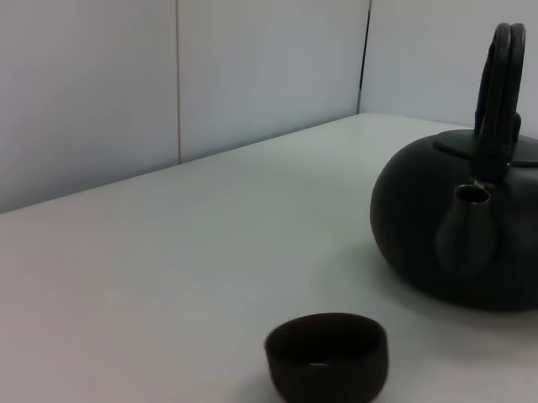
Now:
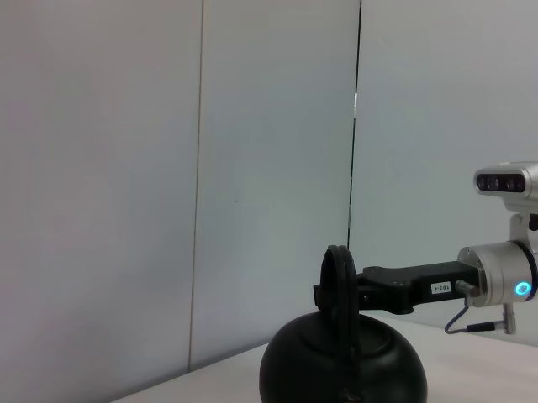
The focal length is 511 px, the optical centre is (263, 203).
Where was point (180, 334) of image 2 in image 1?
[165, 120]
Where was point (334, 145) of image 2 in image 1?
out of view
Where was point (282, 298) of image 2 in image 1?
[288, 90]
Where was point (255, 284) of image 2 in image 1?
[256, 69]
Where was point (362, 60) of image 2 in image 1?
out of view
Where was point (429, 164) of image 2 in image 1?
out of view
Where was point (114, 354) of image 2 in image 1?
[84, 137]
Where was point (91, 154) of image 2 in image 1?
out of view
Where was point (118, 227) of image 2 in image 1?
out of view
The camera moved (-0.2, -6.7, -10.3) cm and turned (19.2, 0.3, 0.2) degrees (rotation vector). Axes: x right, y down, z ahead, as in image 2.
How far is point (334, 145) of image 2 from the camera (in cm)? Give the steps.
Same point in image 1: out of view, so can't triangulate
Depth: about 90.4 cm
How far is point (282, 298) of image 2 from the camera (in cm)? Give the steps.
Same point in image 1: (288, 90)
Lens distortion: small
Corrected for the turn = (288, 90) rotated by (-19.2, -0.3, -0.2) degrees = (285, 263)
Parallax in y = 263 - 298 = -35 px
Pixels from centre = 263 - 203 = 60 px
Depth = (focal length * move down - pixels from centre * move ahead) / parallax = (511 * (-6.7) - 60 * (-10.3)) / (-35) = (-3423.7 - (-618)) / (-35) = -2805.7 / (-35) = 80.2 cm
